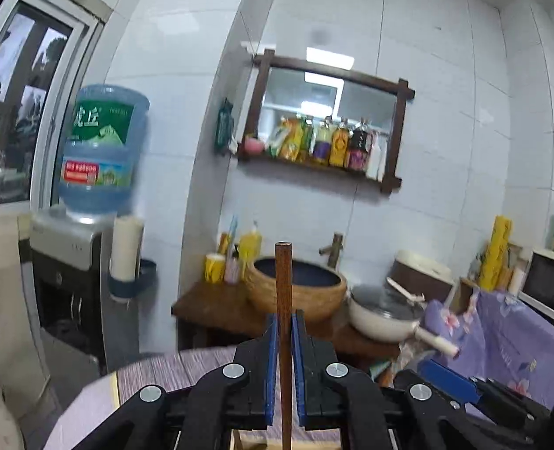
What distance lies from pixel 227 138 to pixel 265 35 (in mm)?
690

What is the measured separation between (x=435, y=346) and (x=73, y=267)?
3.618 ft

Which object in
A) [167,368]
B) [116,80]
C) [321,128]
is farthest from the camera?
[321,128]

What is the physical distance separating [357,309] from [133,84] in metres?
1.136

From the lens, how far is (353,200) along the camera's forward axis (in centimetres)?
118.8

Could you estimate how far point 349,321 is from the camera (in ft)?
3.062

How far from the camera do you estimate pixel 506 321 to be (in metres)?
0.736

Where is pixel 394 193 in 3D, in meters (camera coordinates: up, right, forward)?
(0.155, 0.546, 1.170)

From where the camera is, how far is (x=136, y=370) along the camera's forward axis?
46.3 centimetres

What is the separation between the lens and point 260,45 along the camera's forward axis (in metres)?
1.131

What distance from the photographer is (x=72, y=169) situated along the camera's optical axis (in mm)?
593

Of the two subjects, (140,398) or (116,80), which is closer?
(140,398)

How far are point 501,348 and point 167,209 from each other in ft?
4.481

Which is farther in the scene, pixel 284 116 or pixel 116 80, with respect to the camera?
pixel 284 116

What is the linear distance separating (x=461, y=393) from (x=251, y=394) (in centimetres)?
16.8

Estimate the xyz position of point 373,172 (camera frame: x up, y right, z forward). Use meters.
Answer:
(0.231, 0.411, 1.092)

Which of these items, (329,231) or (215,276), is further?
(329,231)

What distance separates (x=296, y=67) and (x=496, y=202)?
1.261 m

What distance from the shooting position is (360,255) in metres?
1.210

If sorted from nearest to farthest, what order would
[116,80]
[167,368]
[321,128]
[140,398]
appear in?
[140,398] < [167,368] < [116,80] < [321,128]

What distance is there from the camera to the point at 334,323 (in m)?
0.905

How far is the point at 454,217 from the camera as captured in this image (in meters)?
1.155

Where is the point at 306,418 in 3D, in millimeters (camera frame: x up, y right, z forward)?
(-52, 8, 59)
